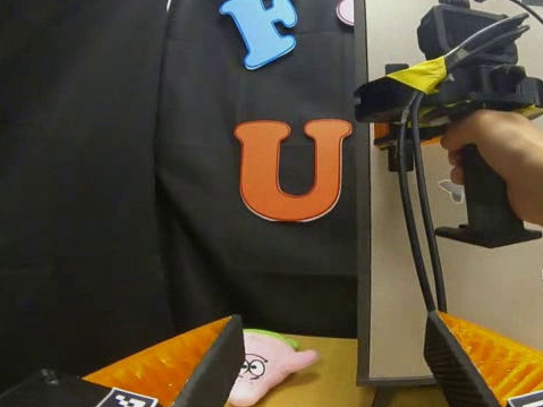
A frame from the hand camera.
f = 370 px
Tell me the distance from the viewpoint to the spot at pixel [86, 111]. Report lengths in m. 0.775
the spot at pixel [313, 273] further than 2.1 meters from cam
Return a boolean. False
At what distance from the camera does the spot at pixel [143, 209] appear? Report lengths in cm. 89.8
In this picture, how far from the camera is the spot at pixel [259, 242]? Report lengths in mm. 888
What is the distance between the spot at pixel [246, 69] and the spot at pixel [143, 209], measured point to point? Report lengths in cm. 50.3
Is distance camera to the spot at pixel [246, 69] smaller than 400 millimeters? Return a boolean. False
